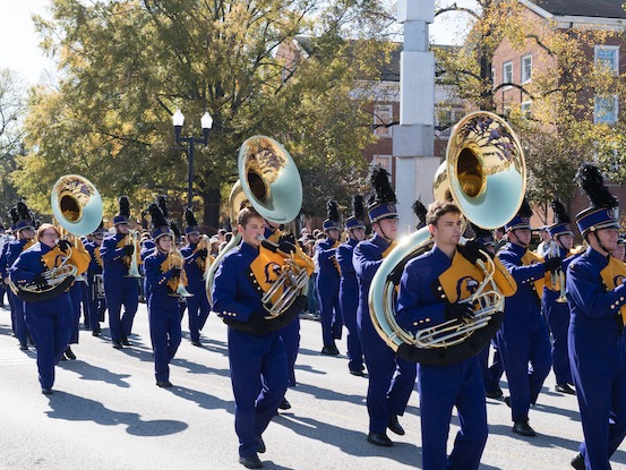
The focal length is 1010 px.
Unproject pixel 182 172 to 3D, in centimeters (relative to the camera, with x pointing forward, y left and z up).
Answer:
(3379, 440, 210)

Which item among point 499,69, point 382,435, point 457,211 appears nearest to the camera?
point 457,211

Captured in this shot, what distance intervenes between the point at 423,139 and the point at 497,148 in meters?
16.1

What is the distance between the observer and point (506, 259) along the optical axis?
994cm

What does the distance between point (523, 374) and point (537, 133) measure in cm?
2443

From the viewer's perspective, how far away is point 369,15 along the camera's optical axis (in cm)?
3534

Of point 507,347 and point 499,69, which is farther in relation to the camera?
point 499,69

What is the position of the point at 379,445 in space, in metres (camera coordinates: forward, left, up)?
(8.36, -0.55, -1.74)

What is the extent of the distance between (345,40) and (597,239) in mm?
29633

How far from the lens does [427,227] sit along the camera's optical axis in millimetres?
6306

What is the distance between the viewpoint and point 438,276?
19.8ft

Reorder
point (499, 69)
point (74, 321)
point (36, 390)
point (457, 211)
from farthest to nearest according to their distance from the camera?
point (499, 69)
point (74, 321)
point (36, 390)
point (457, 211)

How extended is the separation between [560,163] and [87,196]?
21208mm

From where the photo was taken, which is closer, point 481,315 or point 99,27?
point 481,315

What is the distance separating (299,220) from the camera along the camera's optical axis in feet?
152

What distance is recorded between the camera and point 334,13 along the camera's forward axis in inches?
1405

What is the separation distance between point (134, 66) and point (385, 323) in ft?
93.3

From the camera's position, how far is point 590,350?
21.9 ft

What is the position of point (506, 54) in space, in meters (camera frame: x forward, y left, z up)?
(45.45, -8.67, 8.08)

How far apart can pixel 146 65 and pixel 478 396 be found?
94.9 ft

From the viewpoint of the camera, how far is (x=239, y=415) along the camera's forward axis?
7727 mm

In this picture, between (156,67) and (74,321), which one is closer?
(74,321)

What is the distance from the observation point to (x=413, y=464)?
773cm
